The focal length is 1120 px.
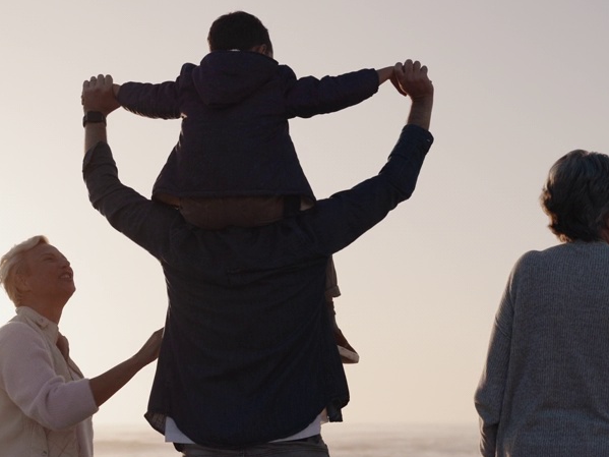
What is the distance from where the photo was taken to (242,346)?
285cm

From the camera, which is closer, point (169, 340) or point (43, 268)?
point (169, 340)

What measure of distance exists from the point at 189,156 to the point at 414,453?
132 feet

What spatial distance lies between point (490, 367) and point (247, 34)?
1289 mm

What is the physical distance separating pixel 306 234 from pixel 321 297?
20 cm

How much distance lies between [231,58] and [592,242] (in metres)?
1.30

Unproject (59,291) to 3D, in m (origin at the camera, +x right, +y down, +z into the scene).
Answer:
(-0.84, 0.22, 3.93)

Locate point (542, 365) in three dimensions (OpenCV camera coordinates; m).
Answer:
(0.71, 0.41, 3.29)

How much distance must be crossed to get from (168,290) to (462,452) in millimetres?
42165

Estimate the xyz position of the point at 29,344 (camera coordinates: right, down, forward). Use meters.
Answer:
(-0.88, 0.37, 3.67)

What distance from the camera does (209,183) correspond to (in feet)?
9.33

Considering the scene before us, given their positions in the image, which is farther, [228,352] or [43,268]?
[43,268]

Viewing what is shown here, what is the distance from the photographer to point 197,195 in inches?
113

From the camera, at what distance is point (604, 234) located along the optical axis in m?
3.44

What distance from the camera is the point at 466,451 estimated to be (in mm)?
44485

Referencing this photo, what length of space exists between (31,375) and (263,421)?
1079 millimetres

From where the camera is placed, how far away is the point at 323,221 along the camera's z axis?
283 cm

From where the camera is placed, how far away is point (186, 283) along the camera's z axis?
2924 millimetres

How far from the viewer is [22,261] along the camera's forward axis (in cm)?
397

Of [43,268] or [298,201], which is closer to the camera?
[298,201]

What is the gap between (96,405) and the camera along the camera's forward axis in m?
3.43
